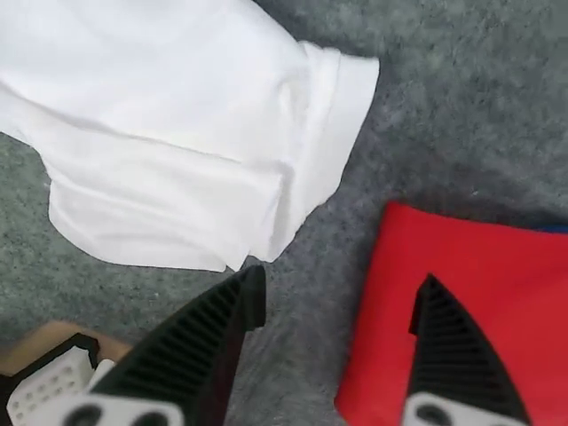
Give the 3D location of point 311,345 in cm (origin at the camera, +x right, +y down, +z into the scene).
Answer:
(1.3, 9.0, 27.3)

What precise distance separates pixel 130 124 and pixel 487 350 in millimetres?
197

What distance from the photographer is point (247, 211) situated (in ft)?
0.712

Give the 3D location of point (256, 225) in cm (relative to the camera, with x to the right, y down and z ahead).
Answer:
(-2.0, 0.7, 22.1)

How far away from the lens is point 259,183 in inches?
8.24

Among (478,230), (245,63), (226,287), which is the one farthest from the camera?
(478,230)

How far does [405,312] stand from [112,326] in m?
0.184

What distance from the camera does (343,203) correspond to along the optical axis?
24.3cm

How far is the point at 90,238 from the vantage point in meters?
0.227

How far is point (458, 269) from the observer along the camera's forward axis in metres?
0.231

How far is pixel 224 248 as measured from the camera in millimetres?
232

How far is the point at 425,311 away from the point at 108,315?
218mm

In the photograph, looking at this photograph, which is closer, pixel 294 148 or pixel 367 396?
pixel 294 148

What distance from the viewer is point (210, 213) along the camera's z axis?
0.718ft

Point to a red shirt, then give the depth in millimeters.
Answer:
[480, 292], 234 millimeters

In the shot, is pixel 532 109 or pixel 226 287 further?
pixel 532 109

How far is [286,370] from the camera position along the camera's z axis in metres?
0.278

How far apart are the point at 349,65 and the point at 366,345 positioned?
0.163 meters
